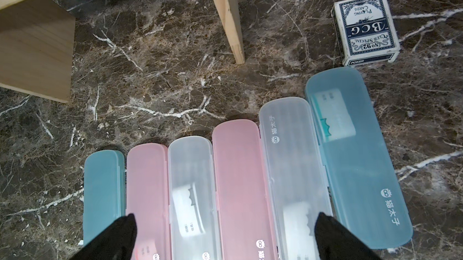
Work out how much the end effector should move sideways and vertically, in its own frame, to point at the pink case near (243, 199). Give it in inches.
1.1 in to the right, then 5.2 in down.
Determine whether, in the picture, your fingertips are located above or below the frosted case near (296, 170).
Below.
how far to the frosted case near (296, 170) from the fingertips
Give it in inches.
7.7 in.
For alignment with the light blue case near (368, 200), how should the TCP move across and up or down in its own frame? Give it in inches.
7.1 in to the right, then 4.0 in down.
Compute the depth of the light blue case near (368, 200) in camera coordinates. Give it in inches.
9.1 in.
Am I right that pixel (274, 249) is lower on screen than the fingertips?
Yes.
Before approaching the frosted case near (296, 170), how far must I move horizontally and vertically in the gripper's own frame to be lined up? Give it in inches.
4.0 in to the right, then 3.5 in down.
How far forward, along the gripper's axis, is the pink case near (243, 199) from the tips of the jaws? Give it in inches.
5.1 in.
